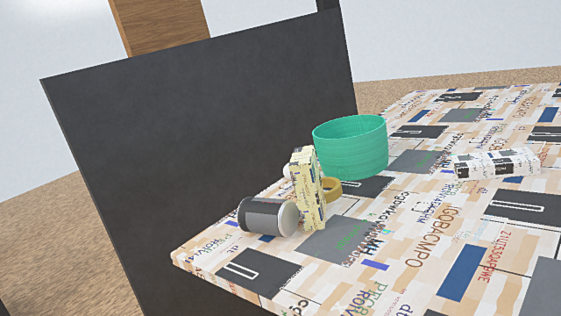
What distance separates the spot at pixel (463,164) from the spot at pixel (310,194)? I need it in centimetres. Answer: 34.2 centimetres.
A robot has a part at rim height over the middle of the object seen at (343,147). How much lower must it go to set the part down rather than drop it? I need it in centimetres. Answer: 10.7 centimetres.
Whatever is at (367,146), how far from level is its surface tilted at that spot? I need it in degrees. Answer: 89°.
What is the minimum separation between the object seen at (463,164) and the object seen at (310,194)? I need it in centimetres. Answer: 28.1 centimetres.
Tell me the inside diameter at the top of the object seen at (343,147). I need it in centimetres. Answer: 17.9 centimetres.
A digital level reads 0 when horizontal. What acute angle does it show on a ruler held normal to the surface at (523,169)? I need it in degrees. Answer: 0°.
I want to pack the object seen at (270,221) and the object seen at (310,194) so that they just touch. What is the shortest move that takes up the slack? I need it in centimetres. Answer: 0.6 centimetres.
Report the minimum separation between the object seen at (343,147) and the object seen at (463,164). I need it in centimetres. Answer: 14.7 centimetres.
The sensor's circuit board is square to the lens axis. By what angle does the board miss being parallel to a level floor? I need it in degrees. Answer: 71°.
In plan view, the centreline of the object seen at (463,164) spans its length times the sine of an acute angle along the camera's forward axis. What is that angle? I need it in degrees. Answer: 14°.
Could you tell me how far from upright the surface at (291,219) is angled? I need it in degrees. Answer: 0°.
